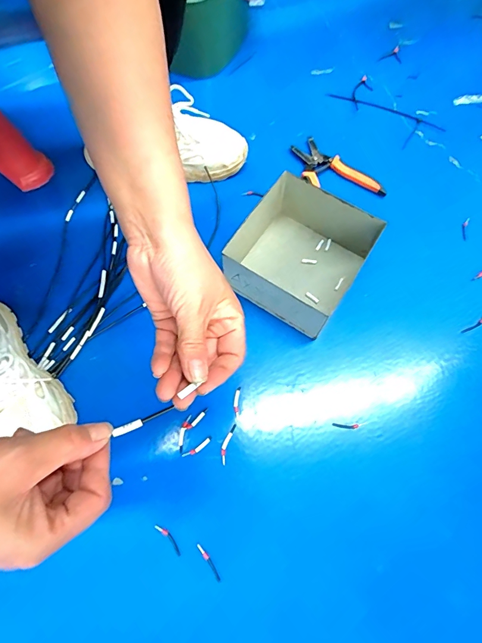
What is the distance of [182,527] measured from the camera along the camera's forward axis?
42.8 centimetres

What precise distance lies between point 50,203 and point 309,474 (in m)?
0.556

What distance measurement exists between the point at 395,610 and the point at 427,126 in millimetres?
695

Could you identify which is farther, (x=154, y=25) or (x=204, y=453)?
(x=204, y=453)

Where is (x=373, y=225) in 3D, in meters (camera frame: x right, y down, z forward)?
(0.173, -0.125, 0.482)

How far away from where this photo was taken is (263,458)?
459mm

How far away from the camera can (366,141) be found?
624 mm

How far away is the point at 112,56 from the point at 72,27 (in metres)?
0.033

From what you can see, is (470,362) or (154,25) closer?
(154,25)

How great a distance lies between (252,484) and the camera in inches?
17.68

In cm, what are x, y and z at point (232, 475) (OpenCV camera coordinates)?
(-1.0, 18.8, 45.1)

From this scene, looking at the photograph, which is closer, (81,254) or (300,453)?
(300,453)

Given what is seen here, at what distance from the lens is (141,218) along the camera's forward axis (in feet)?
0.920

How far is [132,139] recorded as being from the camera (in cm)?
26.7

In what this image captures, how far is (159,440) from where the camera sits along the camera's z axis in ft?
1.518

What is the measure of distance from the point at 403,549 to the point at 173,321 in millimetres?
372

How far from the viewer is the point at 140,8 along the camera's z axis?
0.263 m

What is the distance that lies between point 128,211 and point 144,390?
11.06 inches

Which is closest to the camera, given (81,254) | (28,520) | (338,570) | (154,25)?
(28,520)

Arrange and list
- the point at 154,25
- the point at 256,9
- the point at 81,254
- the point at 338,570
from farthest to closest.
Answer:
the point at 256,9
the point at 81,254
the point at 338,570
the point at 154,25

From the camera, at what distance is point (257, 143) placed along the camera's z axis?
62.2cm

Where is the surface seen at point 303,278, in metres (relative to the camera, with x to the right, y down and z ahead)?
(0.092, -0.063, 0.543)

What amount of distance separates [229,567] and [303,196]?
474mm
